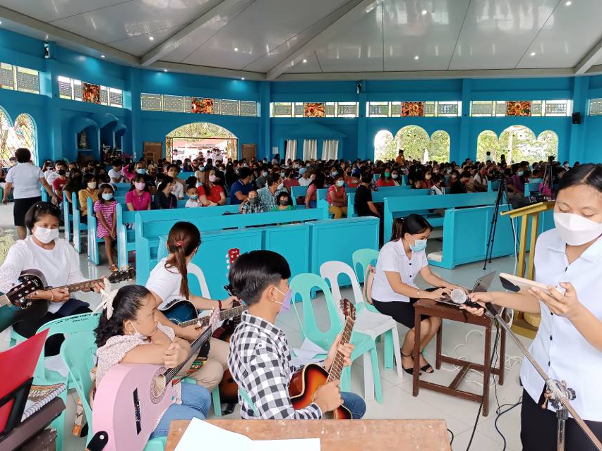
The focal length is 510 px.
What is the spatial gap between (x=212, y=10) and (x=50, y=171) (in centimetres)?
664

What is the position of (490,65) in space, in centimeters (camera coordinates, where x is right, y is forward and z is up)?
(724, 1931, 612)

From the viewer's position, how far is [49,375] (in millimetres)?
2817

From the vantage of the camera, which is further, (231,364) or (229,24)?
(229,24)

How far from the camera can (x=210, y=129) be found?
22.3 metres

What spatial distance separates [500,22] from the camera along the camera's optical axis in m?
15.7

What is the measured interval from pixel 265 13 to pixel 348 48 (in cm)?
433

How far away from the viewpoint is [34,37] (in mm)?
14521

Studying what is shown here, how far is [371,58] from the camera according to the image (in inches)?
756

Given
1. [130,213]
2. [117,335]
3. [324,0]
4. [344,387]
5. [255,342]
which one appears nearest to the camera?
[255,342]

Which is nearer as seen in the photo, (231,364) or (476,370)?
(231,364)

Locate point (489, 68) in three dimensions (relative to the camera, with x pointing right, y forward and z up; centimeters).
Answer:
(734, 1973, 612)

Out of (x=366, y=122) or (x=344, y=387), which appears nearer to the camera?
(x=344, y=387)

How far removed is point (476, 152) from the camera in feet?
70.1

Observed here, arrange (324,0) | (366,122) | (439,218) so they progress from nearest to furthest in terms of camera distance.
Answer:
(439,218) → (324,0) → (366,122)

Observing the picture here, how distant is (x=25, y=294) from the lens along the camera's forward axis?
2.97 meters

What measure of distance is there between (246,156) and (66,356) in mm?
20261

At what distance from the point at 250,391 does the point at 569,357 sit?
104 cm

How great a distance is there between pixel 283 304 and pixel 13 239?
832 centimetres

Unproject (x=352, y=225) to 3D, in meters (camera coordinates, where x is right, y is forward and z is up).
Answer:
(0.58, 5.77, 0.00)

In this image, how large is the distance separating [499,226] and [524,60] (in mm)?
13723

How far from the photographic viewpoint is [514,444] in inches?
113

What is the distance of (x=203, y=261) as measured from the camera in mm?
4812
